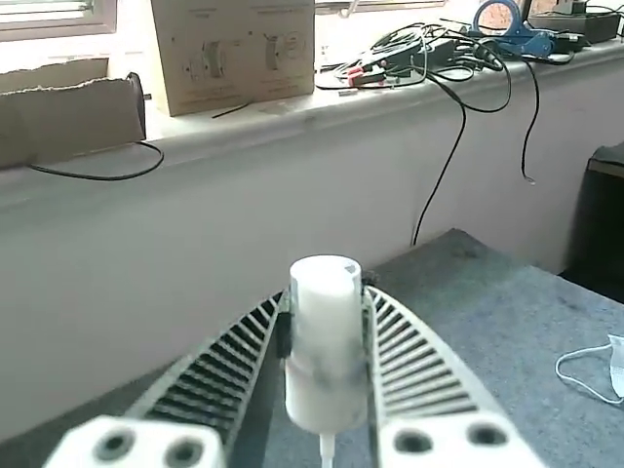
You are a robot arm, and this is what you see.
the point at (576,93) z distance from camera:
0.836 m
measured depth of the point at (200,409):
0.088 m
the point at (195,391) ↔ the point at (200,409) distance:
0.005 m
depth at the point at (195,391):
0.093 m
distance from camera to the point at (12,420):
0.420 m
